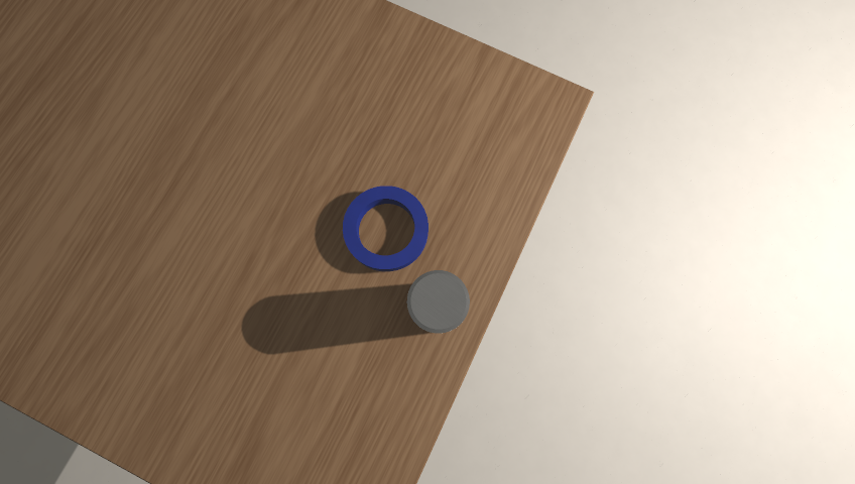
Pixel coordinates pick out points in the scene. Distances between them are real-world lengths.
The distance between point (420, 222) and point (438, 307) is 15.2 centimeters.
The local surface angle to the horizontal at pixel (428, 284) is 0°.
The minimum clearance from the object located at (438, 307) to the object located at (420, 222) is 3.2 centimeters.
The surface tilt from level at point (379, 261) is 0°.
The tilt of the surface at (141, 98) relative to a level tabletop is 0°.
